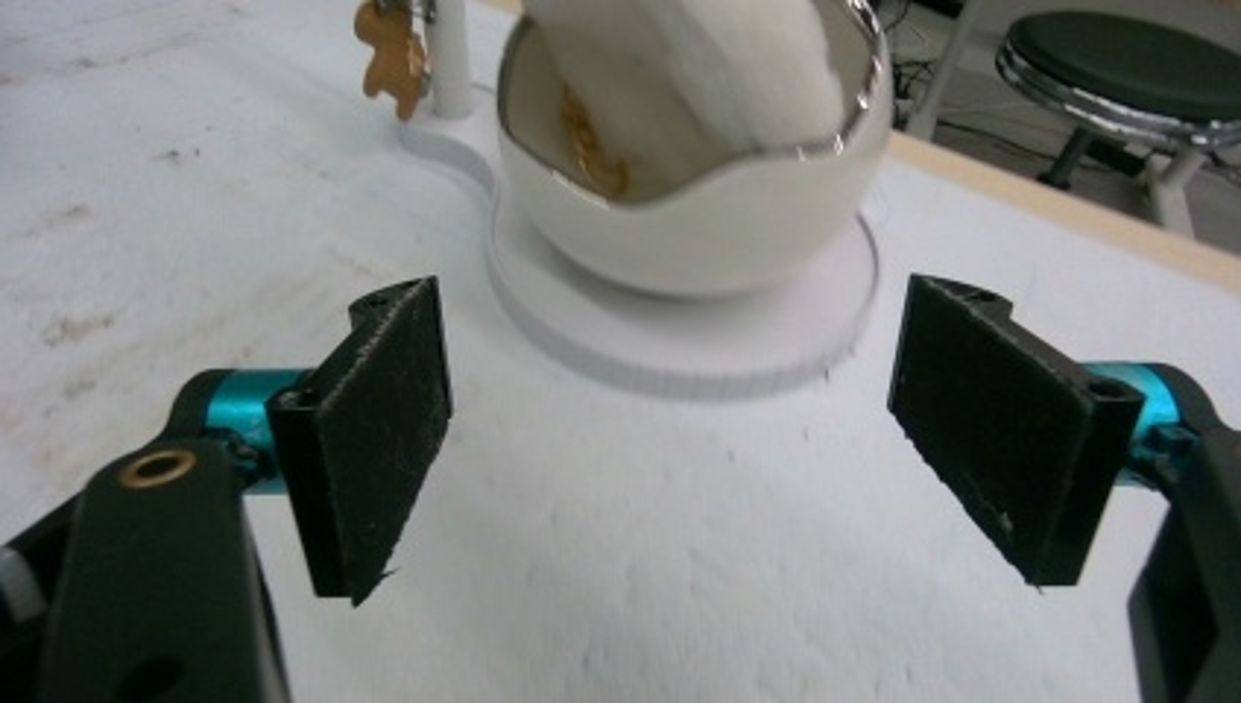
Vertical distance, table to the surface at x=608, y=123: 4.6 cm.
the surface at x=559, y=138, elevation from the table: 4.2 cm.
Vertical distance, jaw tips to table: 9.0 cm.
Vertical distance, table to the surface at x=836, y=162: 8.5 cm.
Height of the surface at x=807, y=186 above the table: 8.0 cm.
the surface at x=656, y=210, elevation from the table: 7.2 cm.
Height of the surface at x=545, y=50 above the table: 7.6 cm.
